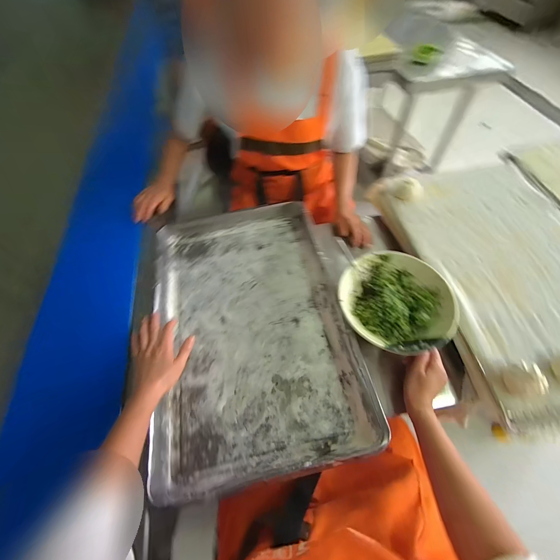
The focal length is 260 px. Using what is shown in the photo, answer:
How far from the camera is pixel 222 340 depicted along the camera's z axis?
1.847 feet

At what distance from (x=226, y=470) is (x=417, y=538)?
304 millimetres

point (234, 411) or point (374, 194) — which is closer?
point (234, 411)

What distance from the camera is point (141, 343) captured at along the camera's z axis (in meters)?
0.498

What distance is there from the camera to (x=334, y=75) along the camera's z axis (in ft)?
1.897

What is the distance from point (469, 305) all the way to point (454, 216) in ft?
0.841

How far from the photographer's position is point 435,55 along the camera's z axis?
3.636 feet

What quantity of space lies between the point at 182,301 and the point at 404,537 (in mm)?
569

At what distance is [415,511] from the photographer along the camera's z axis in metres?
0.421

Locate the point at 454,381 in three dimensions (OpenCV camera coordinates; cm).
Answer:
(35.4, 20.7, 53.3)

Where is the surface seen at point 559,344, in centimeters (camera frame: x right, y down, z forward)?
(50.9, 11.8, 47.7)

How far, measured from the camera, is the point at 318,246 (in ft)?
2.019

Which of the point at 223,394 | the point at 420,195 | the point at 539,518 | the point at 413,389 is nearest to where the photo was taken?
the point at 413,389

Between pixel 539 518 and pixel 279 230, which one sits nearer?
pixel 279 230

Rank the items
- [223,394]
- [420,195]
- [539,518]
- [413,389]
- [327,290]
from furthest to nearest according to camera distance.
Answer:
[539,518] → [420,195] → [327,290] → [223,394] → [413,389]

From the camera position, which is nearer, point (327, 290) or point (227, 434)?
point (227, 434)

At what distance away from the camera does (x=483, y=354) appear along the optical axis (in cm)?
47.8

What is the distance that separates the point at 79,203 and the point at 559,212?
1.225 m

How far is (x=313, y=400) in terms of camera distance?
48.4 cm

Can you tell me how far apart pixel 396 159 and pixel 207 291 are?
1498 millimetres

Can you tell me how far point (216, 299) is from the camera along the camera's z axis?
0.616 m

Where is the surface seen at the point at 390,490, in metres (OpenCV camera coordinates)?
(0.185, 0.350, 0.437)

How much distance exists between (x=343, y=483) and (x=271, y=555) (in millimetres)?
185
